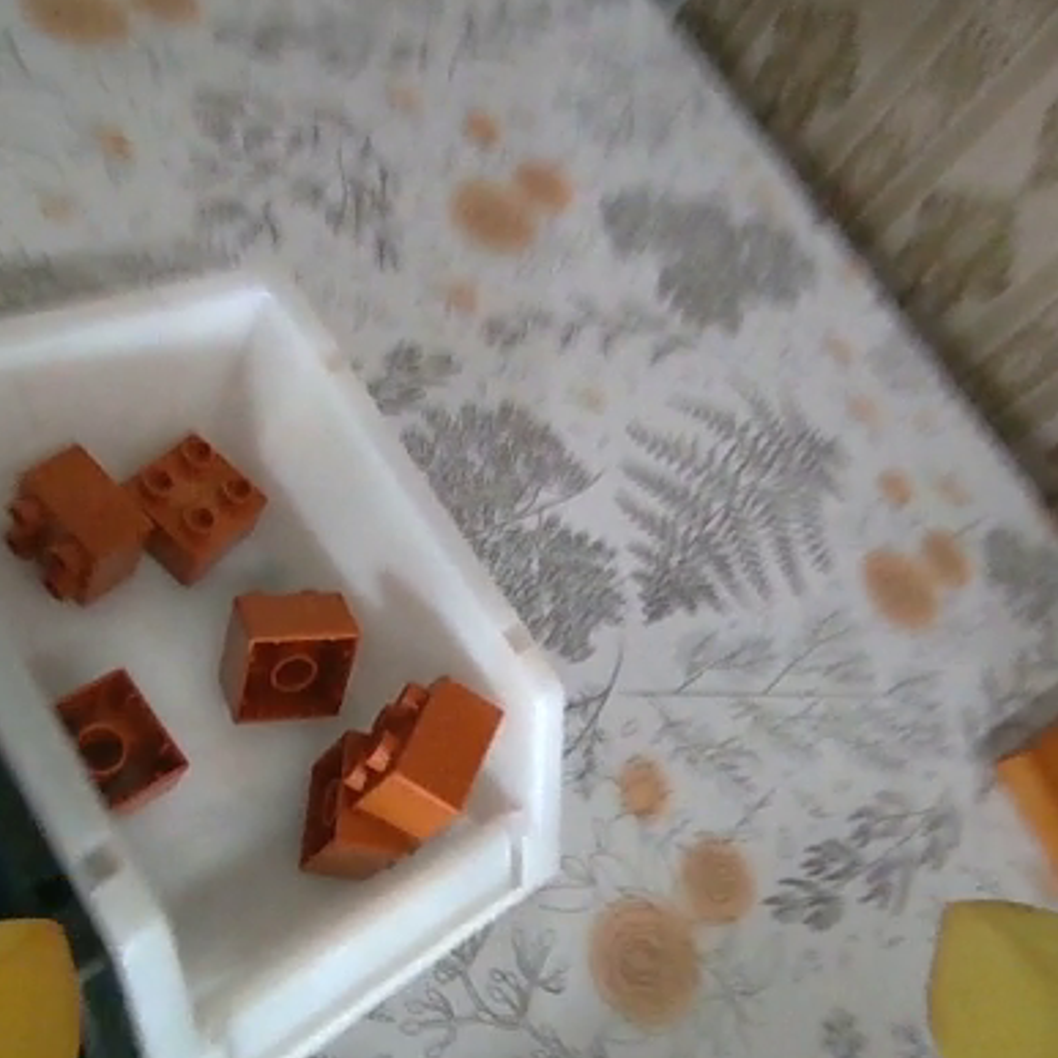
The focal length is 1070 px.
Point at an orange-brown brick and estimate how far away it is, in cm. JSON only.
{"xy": [80, 526], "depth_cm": 27.9}
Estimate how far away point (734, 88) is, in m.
0.66
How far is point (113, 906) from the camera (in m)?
0.20
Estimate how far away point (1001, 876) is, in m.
0.41
